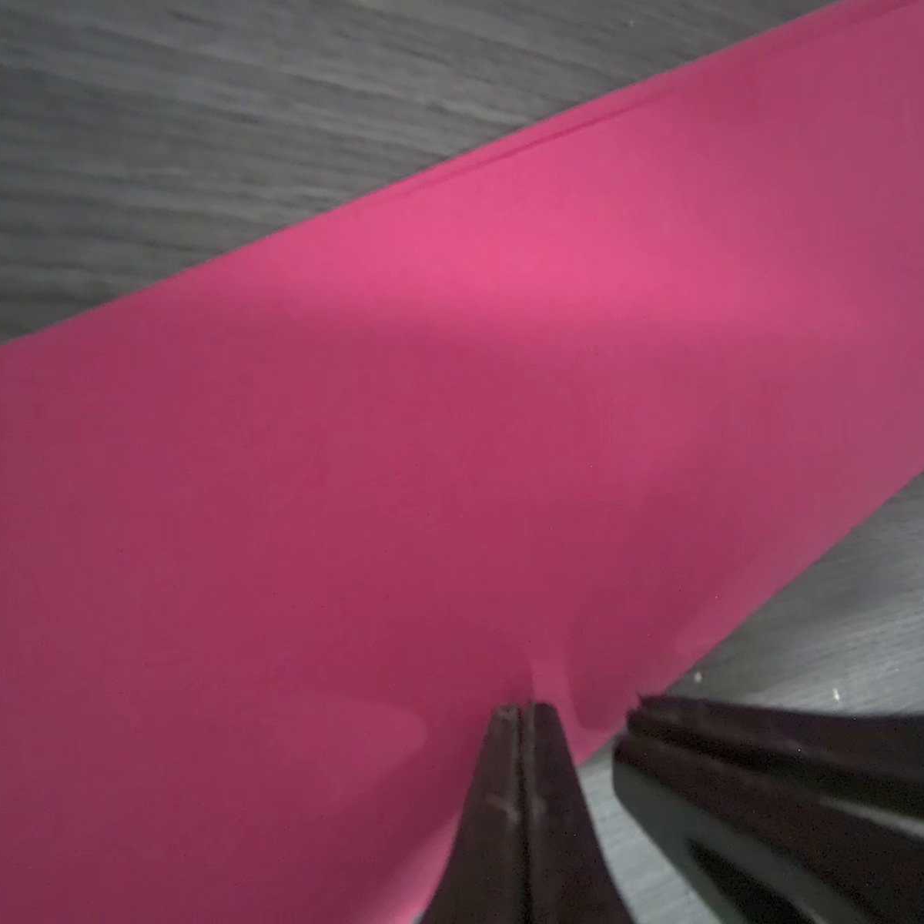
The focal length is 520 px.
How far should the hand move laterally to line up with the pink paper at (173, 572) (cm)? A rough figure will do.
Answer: 5 cm left
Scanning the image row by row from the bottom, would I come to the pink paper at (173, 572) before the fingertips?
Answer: no
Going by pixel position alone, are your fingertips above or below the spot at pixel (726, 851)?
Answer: above
